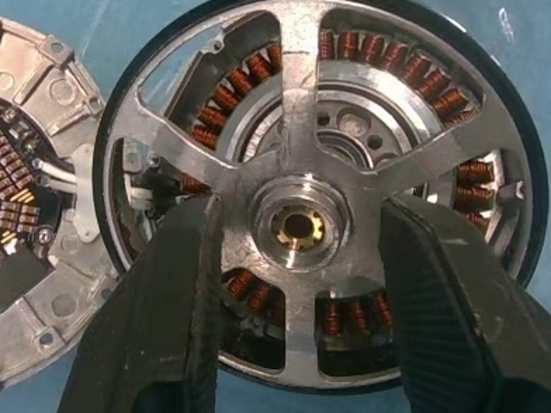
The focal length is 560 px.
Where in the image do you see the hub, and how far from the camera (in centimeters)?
[297,226], 11.1 centimeters

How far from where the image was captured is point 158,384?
0.063m

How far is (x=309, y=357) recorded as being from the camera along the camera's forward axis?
0.384ft

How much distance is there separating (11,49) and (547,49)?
0.177 metres

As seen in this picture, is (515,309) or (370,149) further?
(370,149)

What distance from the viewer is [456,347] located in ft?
0.236

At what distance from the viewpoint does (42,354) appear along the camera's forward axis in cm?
12.3

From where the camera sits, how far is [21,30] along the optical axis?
0.433 feet

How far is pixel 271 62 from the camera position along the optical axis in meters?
0.120

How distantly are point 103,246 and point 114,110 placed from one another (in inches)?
1.30

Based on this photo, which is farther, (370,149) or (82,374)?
(370,149)

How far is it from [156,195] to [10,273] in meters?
0.039

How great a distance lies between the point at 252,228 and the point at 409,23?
5.0 cm

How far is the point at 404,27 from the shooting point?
4.06 inches

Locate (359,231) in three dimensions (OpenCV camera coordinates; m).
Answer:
(0.016, 0.005, 0.108)

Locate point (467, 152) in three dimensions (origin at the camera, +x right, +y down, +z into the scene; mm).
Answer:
(36, -10, 106)

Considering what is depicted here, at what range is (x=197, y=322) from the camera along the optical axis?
2.77 inches
